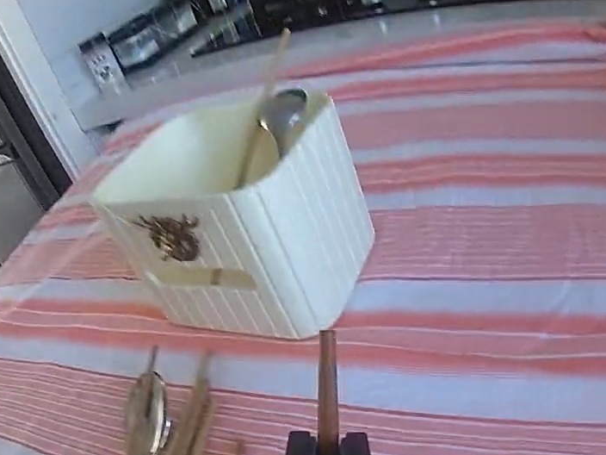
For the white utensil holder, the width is 17.3 cm.
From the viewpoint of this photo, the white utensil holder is 30.9 cm away.
